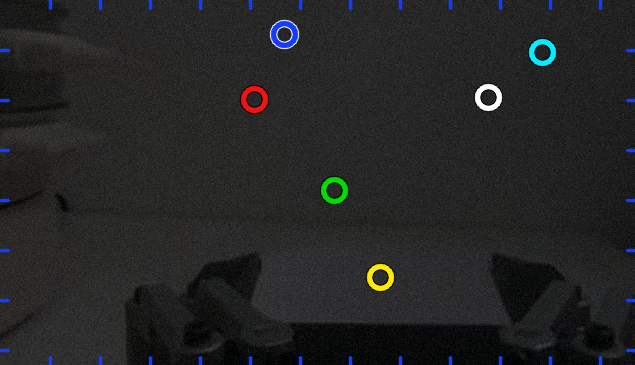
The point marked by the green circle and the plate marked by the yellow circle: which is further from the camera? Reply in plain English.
Farther: the point marked by the green circle
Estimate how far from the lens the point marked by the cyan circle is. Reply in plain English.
The camera is 27.8 inches from the point marked by the cyan circle.
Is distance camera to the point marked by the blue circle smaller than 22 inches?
No
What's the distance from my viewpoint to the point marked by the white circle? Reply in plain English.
Maybe 28.3 inches.
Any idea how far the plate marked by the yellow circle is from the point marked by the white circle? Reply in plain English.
About 12.3 inches.
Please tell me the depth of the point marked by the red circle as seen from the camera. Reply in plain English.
I'd say 28.3 inches.
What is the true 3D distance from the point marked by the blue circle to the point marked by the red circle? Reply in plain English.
It's about 3.3 inches.
